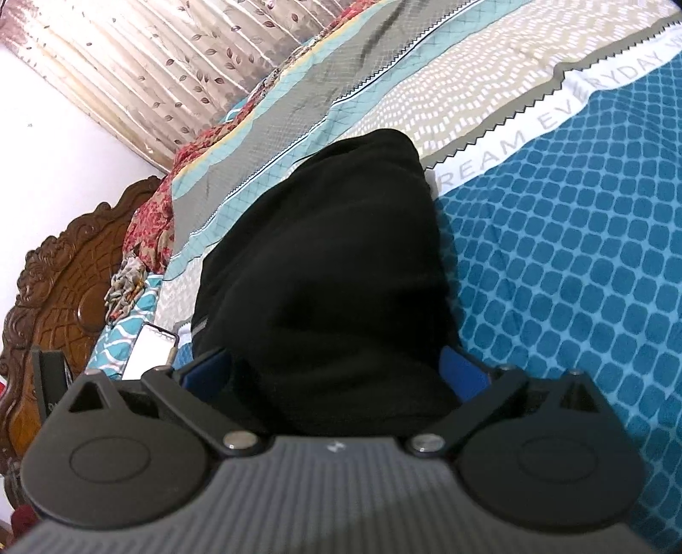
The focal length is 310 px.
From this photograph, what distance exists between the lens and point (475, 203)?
6.68 inches

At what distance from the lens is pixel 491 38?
0.277 meters

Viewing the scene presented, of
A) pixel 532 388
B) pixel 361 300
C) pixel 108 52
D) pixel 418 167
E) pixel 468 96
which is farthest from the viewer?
pixel 108 52

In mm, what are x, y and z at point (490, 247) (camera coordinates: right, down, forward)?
(75, -15, 146)

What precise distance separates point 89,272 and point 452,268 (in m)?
1.392

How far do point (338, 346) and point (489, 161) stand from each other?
0.512 feet

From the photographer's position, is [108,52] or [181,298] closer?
[181,298]

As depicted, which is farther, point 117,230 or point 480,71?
point 117,230

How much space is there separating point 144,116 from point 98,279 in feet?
2.982

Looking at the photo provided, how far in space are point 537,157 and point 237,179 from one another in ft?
2.202

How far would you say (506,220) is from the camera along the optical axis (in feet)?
0.477

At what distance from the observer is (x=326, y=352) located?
119mm

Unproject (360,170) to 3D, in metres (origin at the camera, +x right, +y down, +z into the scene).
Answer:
(0.011, -0.061, 0.175)

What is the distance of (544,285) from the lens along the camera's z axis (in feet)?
0.374

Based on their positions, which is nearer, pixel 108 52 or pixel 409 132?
pixel 409 132

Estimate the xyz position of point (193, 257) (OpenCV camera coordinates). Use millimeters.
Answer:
(-394, -52, 780)

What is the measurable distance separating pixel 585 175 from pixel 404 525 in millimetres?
161

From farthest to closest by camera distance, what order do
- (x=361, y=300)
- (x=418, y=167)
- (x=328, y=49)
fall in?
(x=328, y=49), (x=418, y=167), (x=361, y=300)

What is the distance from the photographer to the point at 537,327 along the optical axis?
109 mm

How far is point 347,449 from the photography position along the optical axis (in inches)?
2.15

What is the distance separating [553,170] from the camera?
5.27 inches

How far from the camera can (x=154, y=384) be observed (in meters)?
0.073

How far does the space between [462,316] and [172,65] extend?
5.352ft
